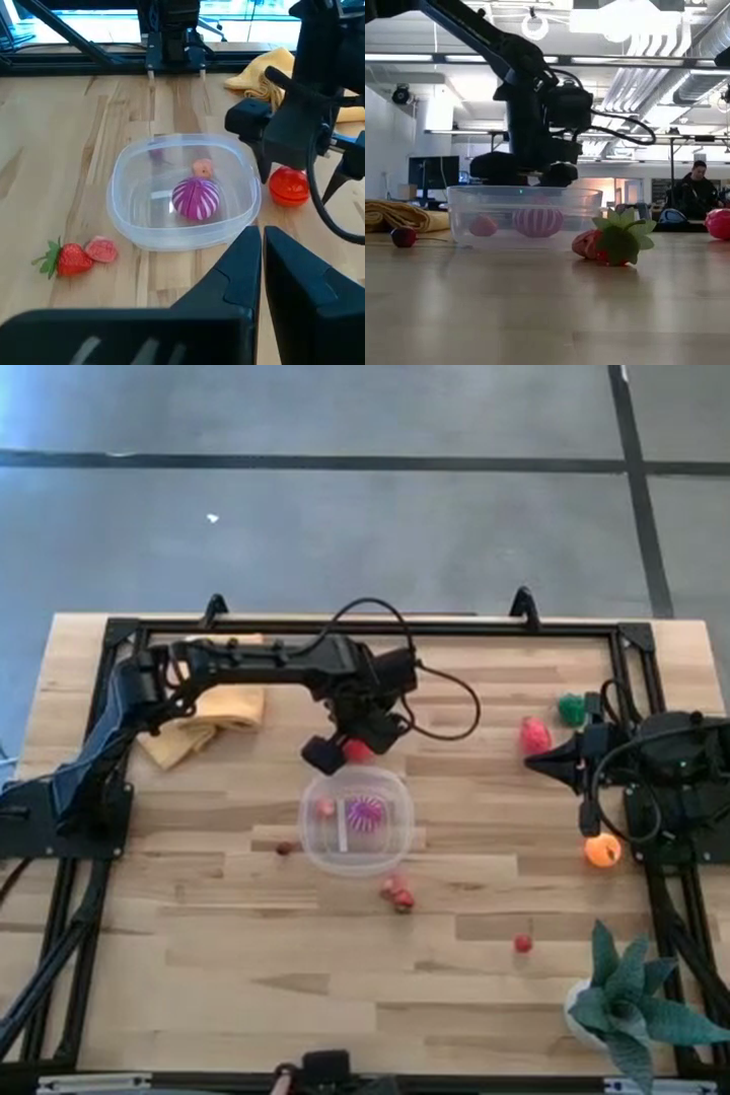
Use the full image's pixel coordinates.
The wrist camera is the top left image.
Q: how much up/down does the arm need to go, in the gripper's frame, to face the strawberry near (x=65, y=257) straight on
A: 0.131 m down relative to the gripper axis.
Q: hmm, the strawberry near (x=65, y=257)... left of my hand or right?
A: Should be left.
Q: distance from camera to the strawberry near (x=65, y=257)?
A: It's roughly 0.332 m from the lens.
